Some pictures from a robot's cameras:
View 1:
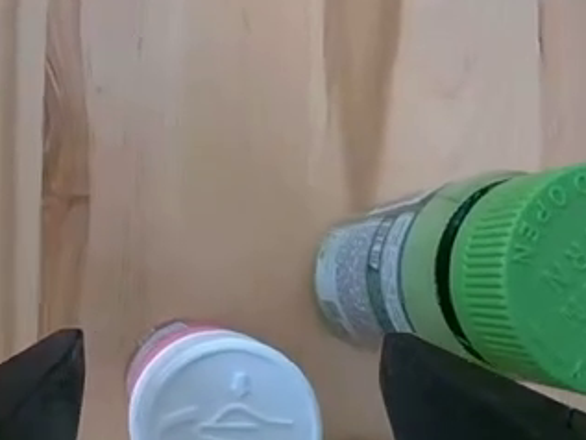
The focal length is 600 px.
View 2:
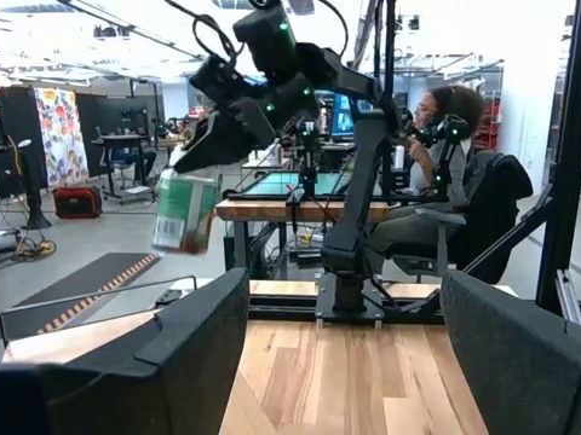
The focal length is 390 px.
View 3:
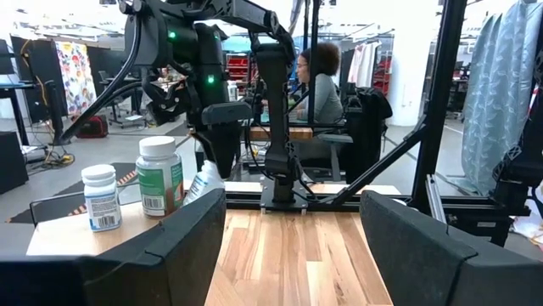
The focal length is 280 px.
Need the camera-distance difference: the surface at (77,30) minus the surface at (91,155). 1012 mm
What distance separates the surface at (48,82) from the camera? 3614 mm
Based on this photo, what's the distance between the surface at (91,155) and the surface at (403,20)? 5325 mm
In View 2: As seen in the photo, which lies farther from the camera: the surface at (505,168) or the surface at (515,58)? the surface at (515,58)
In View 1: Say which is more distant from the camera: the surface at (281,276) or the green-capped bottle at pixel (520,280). the surface at (281,276)
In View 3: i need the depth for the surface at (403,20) 4585 mm
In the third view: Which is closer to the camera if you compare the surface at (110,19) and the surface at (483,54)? the surface at (483,54)
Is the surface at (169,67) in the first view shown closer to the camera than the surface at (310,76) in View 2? yep
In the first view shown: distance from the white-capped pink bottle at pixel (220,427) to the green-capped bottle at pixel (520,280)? 63 mm
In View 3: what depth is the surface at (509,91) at 2315 mm
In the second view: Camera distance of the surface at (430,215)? 1577 mm
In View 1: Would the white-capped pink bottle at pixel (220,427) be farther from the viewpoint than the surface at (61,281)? nope
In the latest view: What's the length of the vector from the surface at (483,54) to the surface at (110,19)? 5728 mm
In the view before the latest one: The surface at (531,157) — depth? 4481 mm
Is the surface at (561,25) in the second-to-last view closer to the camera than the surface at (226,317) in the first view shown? nope
